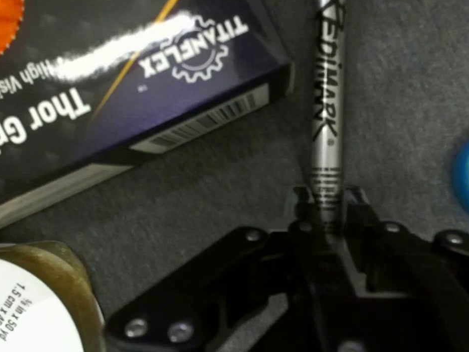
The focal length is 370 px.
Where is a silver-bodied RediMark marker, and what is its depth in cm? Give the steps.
Location: (320, 172)
Endpoints: (313, 110), (343, 110)
Size in pixels = 343 - 313 = 30 px
Physical size ~ 1.3 cm
Distance from the camera = focal length * physical size / size in pixels = 370 * 1.3 / 30 = 16.0 cm
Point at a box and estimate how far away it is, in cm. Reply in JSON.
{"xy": [110, 83], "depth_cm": 11.7}
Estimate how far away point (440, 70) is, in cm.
17.2
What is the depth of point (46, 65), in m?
0.117
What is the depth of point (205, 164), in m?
0.176
